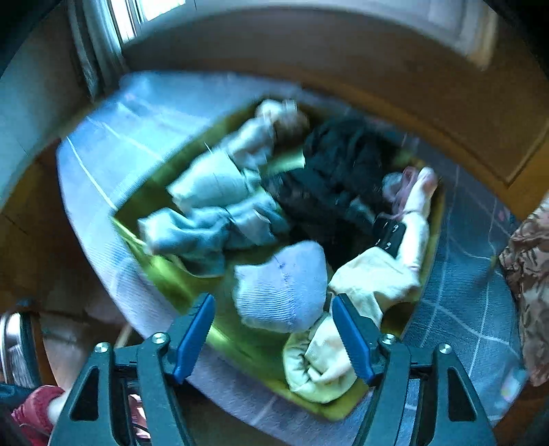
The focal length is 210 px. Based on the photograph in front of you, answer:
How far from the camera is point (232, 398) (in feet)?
0.448

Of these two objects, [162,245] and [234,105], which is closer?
[162,245]

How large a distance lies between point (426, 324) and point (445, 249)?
3.63 inches

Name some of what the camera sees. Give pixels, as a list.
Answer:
- green tray [240, 343]

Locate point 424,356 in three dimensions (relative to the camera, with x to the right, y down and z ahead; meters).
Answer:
(0.062, 0.050, 0.061)

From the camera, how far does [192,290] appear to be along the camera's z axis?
19.1 centimetres

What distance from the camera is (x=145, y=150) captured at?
276 millimetres

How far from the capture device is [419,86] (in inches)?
8.74

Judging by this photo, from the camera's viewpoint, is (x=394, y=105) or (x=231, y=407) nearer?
(x=231, y=407)

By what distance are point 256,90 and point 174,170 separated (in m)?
0.242

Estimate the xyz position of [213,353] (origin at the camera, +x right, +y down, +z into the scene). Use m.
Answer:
(-0.053, 0.101, 0.157)

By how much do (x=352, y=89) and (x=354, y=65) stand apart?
0.051 meters

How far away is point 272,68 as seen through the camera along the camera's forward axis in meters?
0.355

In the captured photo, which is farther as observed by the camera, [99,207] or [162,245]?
[99,207]

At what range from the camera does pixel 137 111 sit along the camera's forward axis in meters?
0.347

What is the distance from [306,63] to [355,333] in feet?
1.461

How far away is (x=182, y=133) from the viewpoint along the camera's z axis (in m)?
0.292

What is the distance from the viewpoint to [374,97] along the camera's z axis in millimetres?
290
